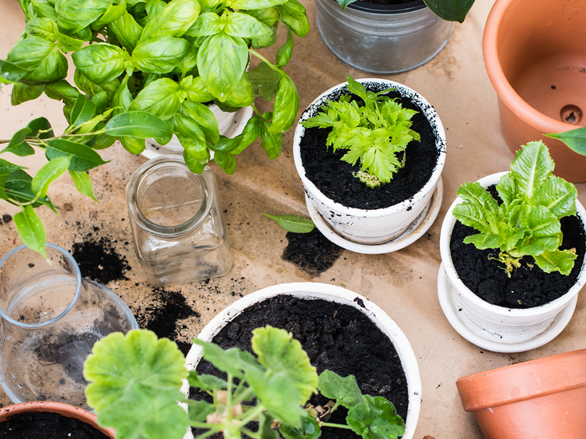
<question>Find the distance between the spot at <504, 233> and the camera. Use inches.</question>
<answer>30.9 inches</answer>
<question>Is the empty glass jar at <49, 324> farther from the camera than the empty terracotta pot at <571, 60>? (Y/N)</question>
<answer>N</answer>
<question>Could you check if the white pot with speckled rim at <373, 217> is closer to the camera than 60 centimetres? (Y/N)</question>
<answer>N</answer>
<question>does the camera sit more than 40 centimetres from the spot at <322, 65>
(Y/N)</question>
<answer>Y</answer>
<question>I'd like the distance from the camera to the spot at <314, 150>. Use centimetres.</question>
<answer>87.6 centimetres</answer>
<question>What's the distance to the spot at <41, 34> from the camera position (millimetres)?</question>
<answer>747 millimetres</answer>
